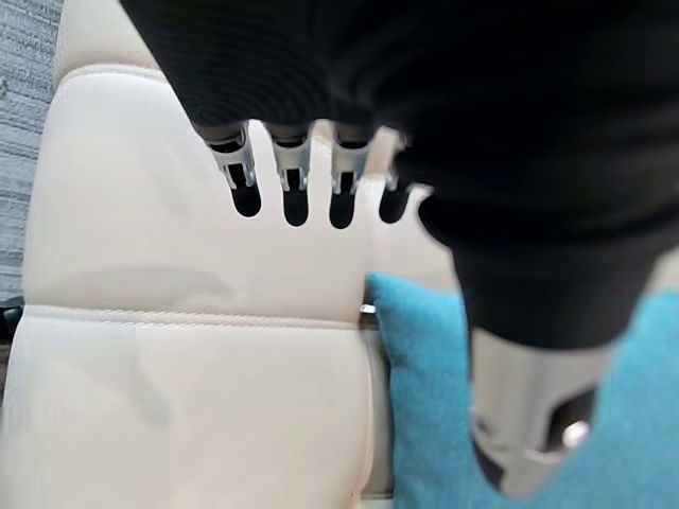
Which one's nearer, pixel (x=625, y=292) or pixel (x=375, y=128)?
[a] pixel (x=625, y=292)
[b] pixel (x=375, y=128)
[a] pixel (x=625, y=292)
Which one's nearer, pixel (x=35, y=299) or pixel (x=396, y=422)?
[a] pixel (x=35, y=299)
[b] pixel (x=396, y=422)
[a] pixel (x=35, y=299)
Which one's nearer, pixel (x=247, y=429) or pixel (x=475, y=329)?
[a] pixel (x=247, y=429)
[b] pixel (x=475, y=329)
[b] pixel (x=475, y=329)
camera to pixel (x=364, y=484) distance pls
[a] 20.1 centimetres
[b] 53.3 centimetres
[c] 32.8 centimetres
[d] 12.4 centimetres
[c] 32.8 centimetres
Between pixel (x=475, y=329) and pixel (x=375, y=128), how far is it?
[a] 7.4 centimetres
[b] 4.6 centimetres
[a] 7.4 centimetres
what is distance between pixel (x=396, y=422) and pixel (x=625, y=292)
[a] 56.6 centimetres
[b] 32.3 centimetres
[b] 32.3 centimetres
